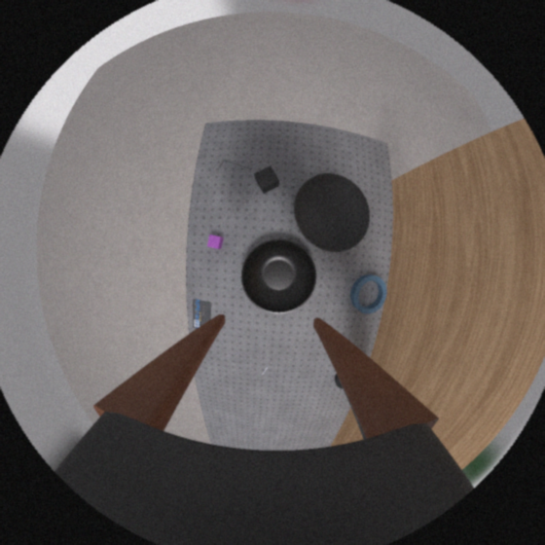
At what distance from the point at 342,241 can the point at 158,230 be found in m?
1.431

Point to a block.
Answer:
(215, 241)

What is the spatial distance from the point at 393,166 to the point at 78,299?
378.2cm

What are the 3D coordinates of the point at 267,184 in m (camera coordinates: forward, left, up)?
(0.374, 0.012, 0.195)

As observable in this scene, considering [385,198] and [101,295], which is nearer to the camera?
[385,198]

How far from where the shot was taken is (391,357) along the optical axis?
0.601 meters

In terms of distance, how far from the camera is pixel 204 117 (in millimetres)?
1139

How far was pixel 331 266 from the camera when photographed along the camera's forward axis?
440 millimetres

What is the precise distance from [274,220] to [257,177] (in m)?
0.110

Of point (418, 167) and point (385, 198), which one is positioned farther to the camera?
point (418, 167)

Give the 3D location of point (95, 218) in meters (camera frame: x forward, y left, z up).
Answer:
(1.255, 1.891, 0.578)

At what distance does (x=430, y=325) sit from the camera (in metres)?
0.424

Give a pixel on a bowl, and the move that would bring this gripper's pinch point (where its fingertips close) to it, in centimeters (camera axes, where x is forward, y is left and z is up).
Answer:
(278, 276), offset (28.2, -1.8, 3.3)

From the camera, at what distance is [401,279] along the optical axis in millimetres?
619

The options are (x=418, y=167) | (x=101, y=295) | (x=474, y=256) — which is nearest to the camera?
(x=474, y=256)

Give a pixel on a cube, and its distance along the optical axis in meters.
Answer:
(267,179), 0.373 meters

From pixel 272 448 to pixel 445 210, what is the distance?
112.5 cm

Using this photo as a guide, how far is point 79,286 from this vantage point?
4.460 ft

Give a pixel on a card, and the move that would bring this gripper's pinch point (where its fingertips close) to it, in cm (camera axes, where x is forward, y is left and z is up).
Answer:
(200, 312), offset (30.0, 18.9, -6.4)

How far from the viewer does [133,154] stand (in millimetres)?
1173

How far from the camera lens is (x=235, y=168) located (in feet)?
1.340
